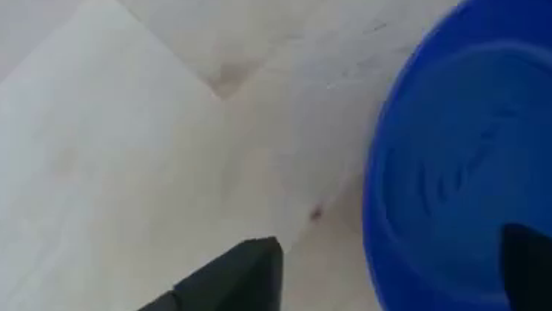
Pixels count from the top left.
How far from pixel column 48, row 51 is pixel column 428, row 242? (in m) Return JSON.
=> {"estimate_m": 0.129}
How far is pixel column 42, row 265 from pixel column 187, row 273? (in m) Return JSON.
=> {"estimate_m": 0.043}
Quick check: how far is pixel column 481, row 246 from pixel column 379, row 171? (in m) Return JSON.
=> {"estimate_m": 0.046}
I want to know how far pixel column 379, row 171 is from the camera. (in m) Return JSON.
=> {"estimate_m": 0.150}
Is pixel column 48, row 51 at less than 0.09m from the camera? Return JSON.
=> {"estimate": false}
